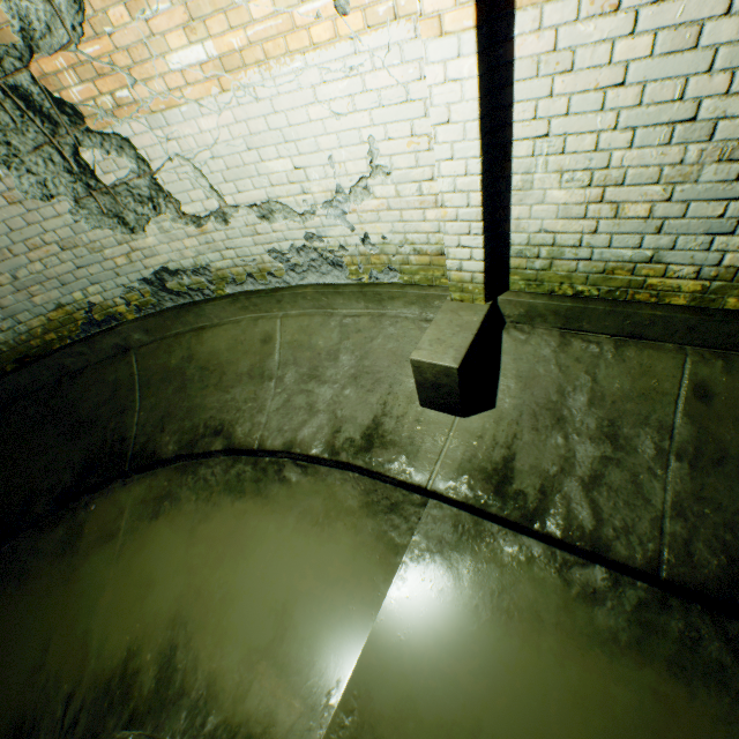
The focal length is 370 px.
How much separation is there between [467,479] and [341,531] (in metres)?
0.92

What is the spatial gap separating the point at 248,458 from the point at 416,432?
1465 millimetres

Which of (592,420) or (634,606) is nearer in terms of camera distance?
(634,606)

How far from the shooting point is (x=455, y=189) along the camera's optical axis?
226cm

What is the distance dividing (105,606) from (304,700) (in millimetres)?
1587

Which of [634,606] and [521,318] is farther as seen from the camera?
[521,318]

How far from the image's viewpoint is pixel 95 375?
12.8 feet

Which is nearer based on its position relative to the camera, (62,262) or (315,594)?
(315,594)

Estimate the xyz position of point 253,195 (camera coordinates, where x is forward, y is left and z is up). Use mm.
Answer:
(3074, 965, 1446)

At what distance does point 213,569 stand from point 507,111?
3.38 meters

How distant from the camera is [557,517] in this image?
214cm

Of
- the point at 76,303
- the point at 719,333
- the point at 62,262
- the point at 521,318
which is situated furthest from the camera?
the point at 76,303

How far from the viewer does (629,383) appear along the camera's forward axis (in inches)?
94.2

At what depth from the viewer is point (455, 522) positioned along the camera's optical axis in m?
2.38

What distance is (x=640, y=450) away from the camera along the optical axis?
223cm

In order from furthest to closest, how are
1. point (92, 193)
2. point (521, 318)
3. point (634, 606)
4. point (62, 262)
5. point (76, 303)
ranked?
1. point (76, 303)
2. point (62, 262)
3. point (92, 193)
4. point (521, 318)
5. point (634, 606)

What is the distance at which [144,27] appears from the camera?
2.36 m

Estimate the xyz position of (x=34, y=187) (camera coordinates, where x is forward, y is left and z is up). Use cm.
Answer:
(306, 278, 151)

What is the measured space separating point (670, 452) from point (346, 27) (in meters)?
3.07

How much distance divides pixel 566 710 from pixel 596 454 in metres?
1.30

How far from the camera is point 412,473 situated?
2.55 meters

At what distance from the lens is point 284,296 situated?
3643mm

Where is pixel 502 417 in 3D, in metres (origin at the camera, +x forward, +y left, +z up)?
(2.63, -0.95, -0.34)
